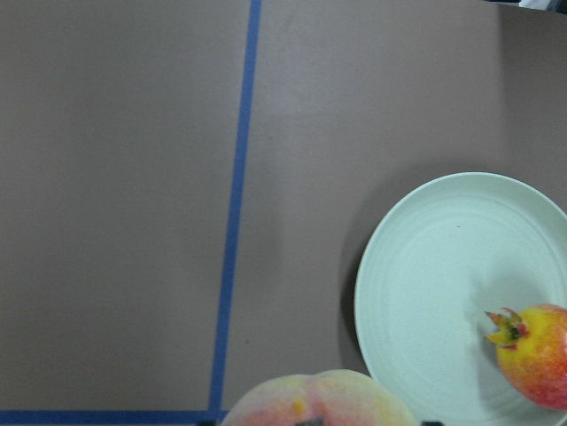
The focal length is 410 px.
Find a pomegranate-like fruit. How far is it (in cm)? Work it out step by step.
Location: (535, 355)
Edge pixels: (526, 308), (526, 398)
Apparent size = 398 - 308 = 90 px
True size ≈ 7.1 cm
Distance = focal length × true size / apparent size = 410 × 7.1 / 90 = 32.3 cm
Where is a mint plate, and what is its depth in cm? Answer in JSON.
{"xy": [434, 293], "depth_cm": 35.5}
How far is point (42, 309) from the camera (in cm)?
30.8
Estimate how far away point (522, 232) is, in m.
0.378
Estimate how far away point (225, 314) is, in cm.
32.9
